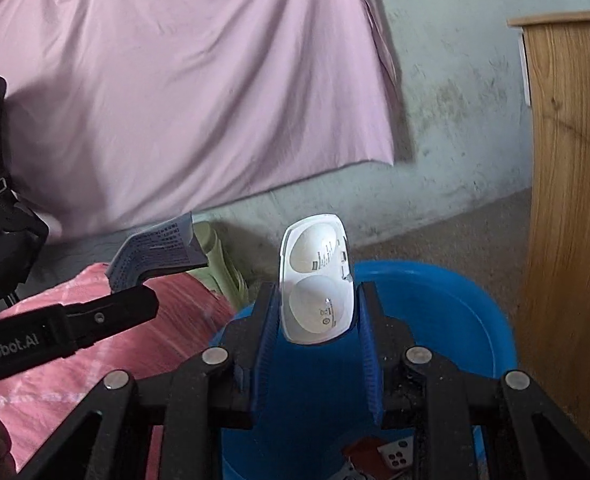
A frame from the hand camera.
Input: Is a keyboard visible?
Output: no
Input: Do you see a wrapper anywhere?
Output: yes
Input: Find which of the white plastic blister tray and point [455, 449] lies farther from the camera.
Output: The white plastic blister tray sits farther back.
